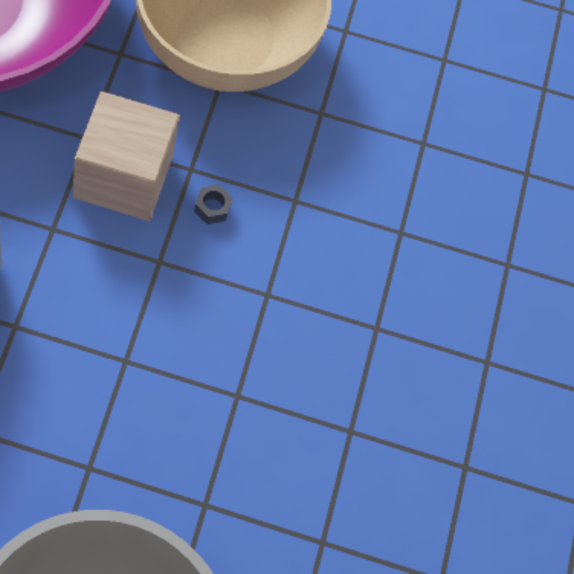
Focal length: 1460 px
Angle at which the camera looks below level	63 degrees
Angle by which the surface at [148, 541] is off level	84 degrees
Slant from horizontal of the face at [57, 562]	62 degrees
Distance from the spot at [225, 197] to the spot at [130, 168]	56 millimetres
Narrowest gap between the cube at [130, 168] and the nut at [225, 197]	18 millimetres
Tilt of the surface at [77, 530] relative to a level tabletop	85 degrees
